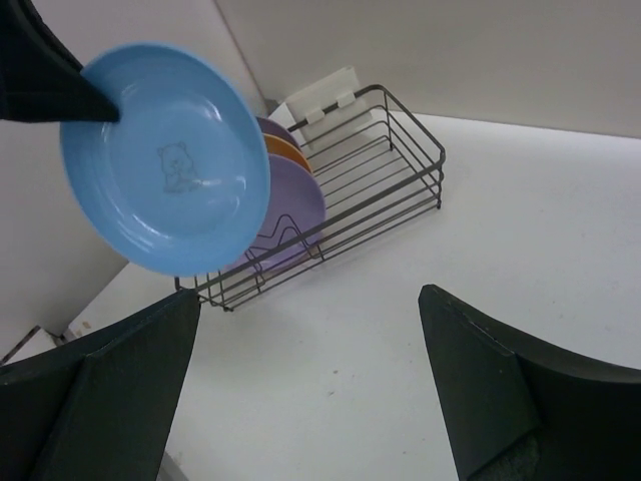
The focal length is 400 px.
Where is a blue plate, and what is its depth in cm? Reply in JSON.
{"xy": [170, 180], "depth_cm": 35.9}
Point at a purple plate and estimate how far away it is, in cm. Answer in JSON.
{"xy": [296, 200], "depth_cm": 56.1}
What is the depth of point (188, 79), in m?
0.313
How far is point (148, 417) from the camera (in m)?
0.105
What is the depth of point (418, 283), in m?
0.527
